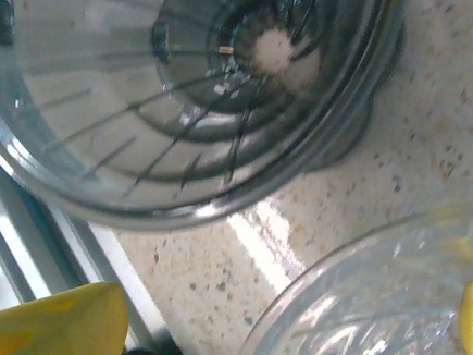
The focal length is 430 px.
Say the move that gets the fingers lined up with the dripper located at (186, 42). Answer: 4.1 cm left, 3.3 cm up
Along the approach direction, how far must the gripper still advance to reach the dripper located at (186, 42)? Answer: ~10.2 cm
